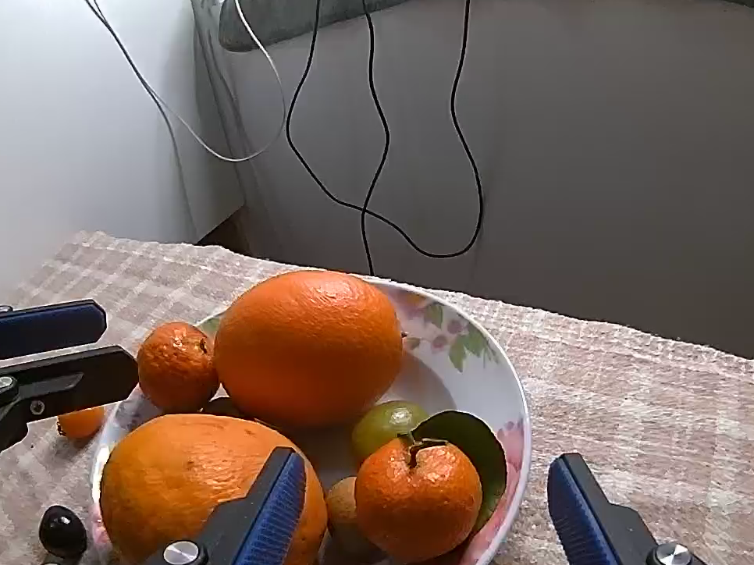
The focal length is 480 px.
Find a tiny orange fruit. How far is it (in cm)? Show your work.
Position in the image: (417, 497)
Edges: (355, 498), (480, 504)
Size in pixels = sqrt((480 - 355)^2 + (504 - 498)^2) = 125 px
Physical size ≈ 3.5 cm
Depth = focal length * physical size / size in pixels = 480 * 3.5 / 125 = 13.4 cm
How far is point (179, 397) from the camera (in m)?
0.178
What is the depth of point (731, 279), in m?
0.458
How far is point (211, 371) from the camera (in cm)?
18.9
